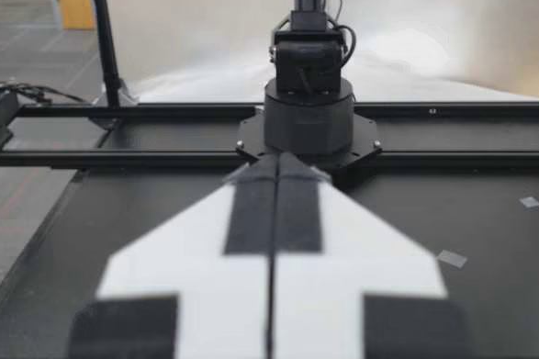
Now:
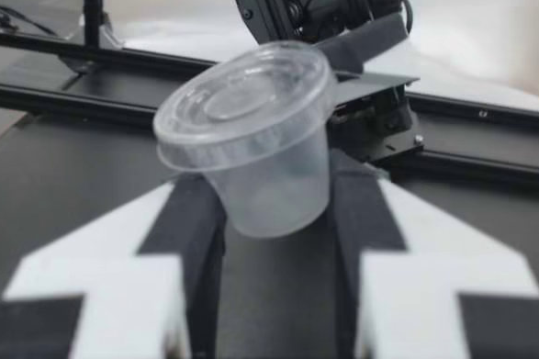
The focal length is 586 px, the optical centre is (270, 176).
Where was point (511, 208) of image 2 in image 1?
[454, 186]
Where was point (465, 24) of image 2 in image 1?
[412, 37]
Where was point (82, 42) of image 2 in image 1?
[106, 105]
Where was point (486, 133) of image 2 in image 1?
[436, 127]
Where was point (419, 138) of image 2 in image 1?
[377, 142]
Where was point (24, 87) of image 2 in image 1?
[71, 151]
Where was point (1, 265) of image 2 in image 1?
[91, 283]
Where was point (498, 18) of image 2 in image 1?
[438, 28]
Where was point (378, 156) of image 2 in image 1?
[347, 162]
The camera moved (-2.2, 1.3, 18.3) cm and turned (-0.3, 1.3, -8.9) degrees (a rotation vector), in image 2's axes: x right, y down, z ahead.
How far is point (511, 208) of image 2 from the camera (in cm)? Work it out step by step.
In image 1: (454, 186)
Lens distortion: small
Corrected for the turn = (454, 186) rotated by (0.3, -1.3, 8.9) degrees = (436, 210)
Shift in x = 436 - 511 = -75 px
Pixels from centre = 436 - 270 = 166 px
Depth = (focal length × move right - pixels from centre × move ahead) / shift = (586 × (-2.2) - 166 × 18.3) / (-75) = (-1289.2 - 3037.8) / (-75) = -4327 / (-75) = 57.7 cm
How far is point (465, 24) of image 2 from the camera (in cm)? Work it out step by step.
In image 1: (412, 37)
Lens distortion: small
Corrected for the turn = (412, 37) rotated by (0.3, -1.3, 8.9) degrees = (418, 57)
Shift in x = 418 - 465 = -47 px
Pixels from centre = 418 - 270 = 148 px
Depth = (focal length × move right - pixels from centre × move ahead) / shift = (586 × (-2.2) - 148 × 18.3) / (-47) = (-1289.2 - 2708.4) / (-47) = -3997.6 / (-47) = 85.1 cm
